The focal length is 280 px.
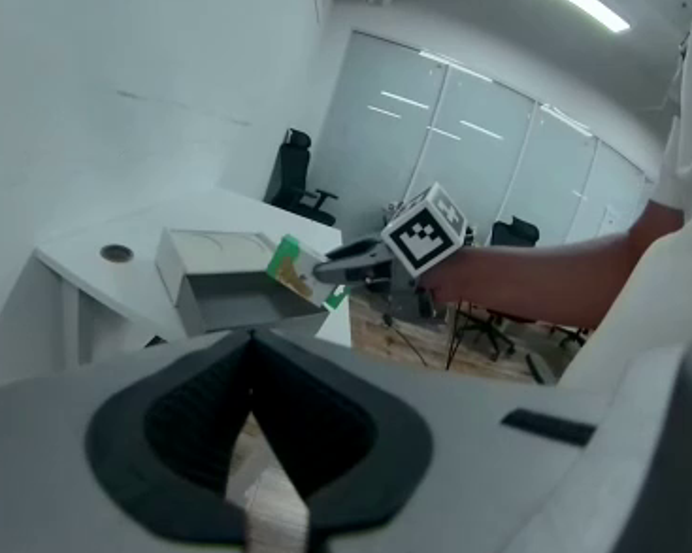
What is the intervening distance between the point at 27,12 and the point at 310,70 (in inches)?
108.70

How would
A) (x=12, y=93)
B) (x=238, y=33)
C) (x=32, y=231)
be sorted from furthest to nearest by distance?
(x=238, y=33) → (x=32, y=231) → (x=12, y=93)

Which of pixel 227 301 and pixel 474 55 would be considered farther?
pixel 474 55

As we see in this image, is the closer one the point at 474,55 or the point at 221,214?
the point at 221,214

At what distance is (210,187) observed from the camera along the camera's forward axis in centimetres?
103.1

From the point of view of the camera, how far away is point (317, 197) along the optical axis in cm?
288.3

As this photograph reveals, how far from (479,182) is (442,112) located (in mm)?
849

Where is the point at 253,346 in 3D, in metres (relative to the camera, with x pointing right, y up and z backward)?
(-0.033, -0.028, -0.107)

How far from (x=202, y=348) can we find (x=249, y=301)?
42.4 cm

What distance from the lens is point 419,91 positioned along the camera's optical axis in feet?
8.688

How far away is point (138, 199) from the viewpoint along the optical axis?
0.577m

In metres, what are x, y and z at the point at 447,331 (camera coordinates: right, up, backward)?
(0.883, -0.485, -2.641)

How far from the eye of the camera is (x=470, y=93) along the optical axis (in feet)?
8.812

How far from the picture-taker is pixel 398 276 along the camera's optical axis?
0.360 m

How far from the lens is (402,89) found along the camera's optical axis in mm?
2628

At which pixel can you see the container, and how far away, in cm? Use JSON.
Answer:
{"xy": [206, 274], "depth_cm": 42.8}

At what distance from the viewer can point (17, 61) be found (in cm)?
12.7

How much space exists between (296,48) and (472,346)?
2.715m
